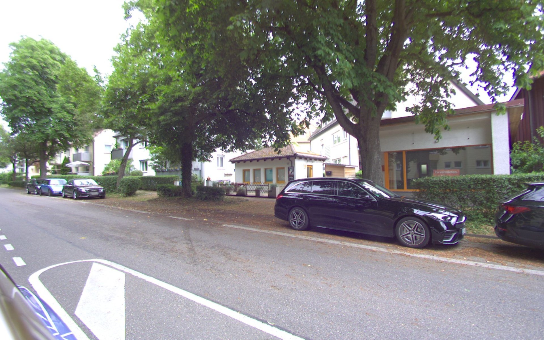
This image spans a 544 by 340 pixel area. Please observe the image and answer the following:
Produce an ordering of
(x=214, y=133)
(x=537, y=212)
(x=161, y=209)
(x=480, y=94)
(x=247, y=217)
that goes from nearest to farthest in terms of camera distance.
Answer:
(x=537, y=212) → (x=480, y=94) → (x=247, y=217) → (x=161, y=209) → (x=214, y=133)

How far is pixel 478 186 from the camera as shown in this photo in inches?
295

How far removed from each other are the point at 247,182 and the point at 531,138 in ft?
57.0

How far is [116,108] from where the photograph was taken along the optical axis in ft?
43.3

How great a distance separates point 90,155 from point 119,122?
34415 millimetres

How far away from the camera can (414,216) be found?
5.80m

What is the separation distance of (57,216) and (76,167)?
124 feet

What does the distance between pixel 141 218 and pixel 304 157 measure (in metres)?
12.8

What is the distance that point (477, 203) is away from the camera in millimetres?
7687

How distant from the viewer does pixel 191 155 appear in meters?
16.2

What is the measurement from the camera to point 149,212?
11.8m

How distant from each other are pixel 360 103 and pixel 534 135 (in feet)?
32.1

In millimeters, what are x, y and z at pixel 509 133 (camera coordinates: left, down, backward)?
(-9267, -1330, -10825)

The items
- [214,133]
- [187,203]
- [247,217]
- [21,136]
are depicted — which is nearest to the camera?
[247,217]

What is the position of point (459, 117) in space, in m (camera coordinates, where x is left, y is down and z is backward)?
(-8.06, -2.12, -11.90)

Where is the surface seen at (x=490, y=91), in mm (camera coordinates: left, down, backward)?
(-5495, -1846, -6969)

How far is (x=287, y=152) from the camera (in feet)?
70.0

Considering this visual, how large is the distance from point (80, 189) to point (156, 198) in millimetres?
4870

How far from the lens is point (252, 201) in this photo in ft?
53.4

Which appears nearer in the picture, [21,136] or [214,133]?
[214,133]

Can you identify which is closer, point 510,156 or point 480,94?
point 480,94

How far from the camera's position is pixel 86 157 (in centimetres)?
4225

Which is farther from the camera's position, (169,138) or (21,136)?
(21,136)
